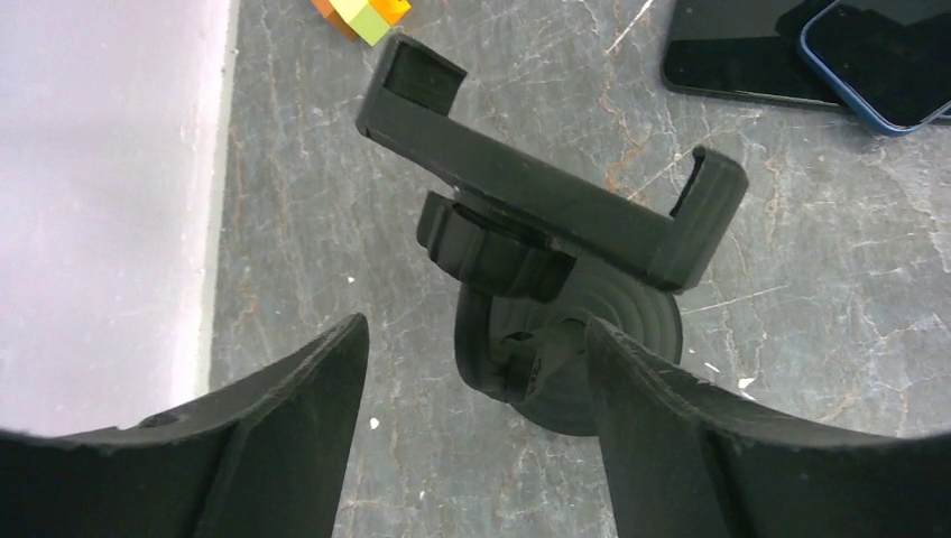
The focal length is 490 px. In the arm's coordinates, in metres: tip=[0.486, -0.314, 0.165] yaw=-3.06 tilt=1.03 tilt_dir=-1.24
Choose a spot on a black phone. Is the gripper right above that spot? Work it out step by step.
Black phone: at (731, 55)
Where the gripper would land: (568, 323)
Offset right in the image ≈ 0.091 m
Offset up in the image ≈ 0.141 m
Image right, in the arm's axes = (cos(yaw), sin(yaw)) = (cos(-3.06), sin(-3.06)) = (-0.997, -0.082)
Image up, in the arm's axes = (-sin(yaw), cos(yaw)) = (0.082, -0.997)
Move = offset right × image right + offset up × image up = 0.091 × (-0.997, -0.082) + 0.141 × (0.082, -0.997) = (-0.079, -0.148) m
Target = tip + move = (0.486, -0.314) + (-0.079, -0.148) = (0.407, -0.462) m
Length of the move = √((-0.079)² + (-0.148)²) = 0.168 m
Lined up (within 0.02 m)? 0.168 ≥ 0.02, so no
